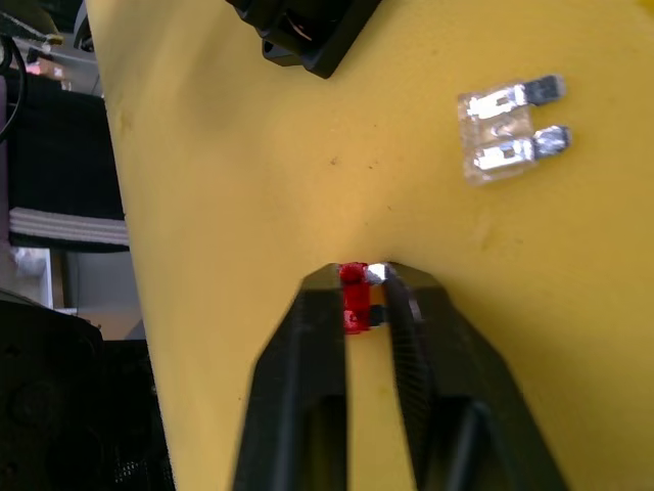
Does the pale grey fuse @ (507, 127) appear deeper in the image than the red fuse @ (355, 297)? Nope.
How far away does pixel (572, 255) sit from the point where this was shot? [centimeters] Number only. 6.9
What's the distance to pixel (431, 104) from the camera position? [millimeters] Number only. 92
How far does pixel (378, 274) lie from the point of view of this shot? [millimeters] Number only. 101
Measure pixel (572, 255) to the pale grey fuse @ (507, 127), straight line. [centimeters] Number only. 2.7
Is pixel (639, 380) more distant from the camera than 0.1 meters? Nope.
